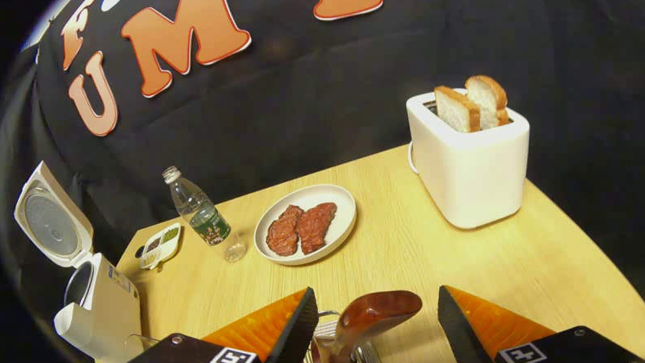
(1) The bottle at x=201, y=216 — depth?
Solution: About 41.8 cm from the camera.
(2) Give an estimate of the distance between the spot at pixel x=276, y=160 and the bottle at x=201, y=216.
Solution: approx 36.2 cm
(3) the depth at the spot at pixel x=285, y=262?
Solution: Looks like 39.3 cm.
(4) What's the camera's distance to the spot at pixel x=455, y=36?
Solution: Approximately 50.5 cm.
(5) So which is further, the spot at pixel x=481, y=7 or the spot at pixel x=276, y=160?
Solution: The spot at pixel x=276, y=160, I'd say.
